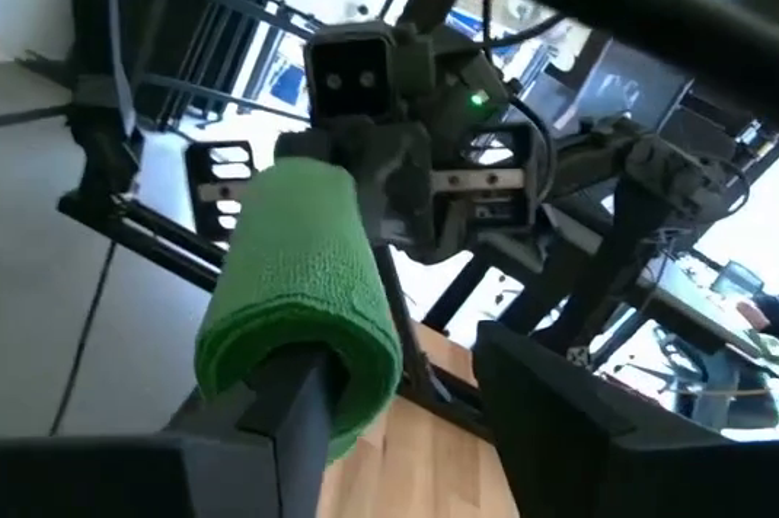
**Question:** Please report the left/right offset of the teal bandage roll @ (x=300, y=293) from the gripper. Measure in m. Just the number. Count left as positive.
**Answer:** +0.023

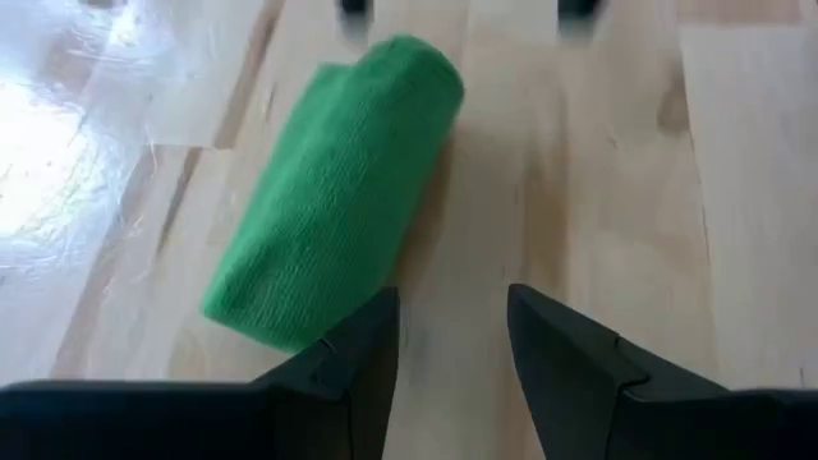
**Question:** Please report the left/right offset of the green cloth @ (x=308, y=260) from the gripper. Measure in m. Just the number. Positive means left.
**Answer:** +0.039

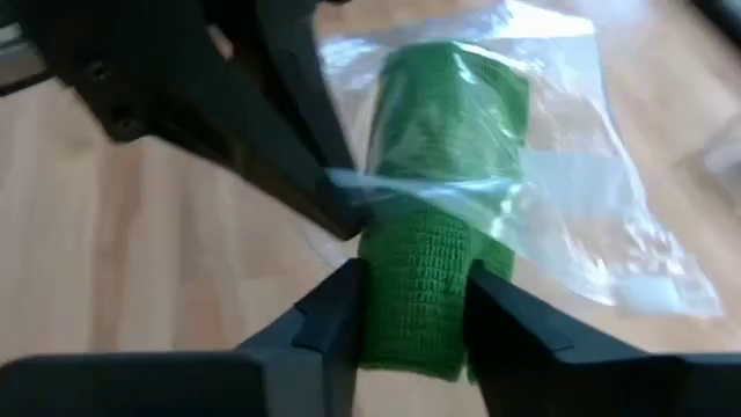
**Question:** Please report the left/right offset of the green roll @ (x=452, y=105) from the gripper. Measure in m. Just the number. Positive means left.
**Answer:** -0.010

